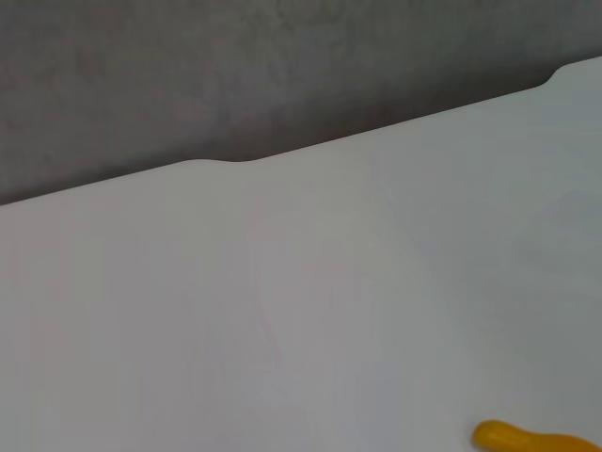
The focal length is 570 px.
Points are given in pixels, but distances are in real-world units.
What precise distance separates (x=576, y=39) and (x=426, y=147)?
0.20 meters

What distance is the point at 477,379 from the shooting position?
337 mm

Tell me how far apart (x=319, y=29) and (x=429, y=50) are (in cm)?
11.0

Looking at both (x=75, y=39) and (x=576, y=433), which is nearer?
(x=576, y=433)

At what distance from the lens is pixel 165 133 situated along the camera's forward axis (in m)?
0.50

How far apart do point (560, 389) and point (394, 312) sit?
104 millimetres

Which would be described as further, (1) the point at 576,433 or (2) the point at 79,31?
(2) the point at 79,31

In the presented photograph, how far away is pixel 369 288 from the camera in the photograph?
39.1cm

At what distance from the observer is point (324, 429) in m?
0.32

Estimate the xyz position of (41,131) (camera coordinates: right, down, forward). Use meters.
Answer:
(-0.204, -0.078, 0.467)

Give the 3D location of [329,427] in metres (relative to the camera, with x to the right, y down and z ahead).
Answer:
(0.020, 0.112, 0.323)

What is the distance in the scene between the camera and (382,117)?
556 mm

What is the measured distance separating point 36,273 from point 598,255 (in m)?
0.40

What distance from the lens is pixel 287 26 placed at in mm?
451

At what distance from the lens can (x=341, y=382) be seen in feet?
1.12

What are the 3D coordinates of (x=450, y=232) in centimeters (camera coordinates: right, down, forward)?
(11.4, 0.3, 42.4)

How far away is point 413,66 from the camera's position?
519mm

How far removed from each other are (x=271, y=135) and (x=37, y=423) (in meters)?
0.31

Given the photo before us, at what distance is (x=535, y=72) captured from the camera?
1.872ft
